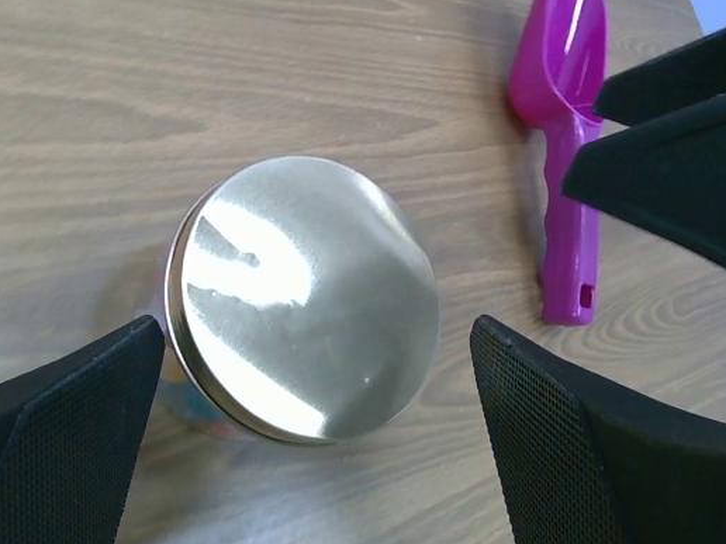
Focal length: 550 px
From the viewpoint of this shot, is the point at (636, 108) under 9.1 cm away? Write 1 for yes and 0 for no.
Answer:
0
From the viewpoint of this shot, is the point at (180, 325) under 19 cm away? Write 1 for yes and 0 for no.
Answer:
1
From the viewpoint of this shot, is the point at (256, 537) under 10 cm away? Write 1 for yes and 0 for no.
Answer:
0
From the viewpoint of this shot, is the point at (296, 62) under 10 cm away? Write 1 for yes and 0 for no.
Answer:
0
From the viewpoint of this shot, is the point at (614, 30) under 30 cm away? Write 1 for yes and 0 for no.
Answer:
0
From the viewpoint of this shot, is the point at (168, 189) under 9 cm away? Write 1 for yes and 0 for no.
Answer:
0
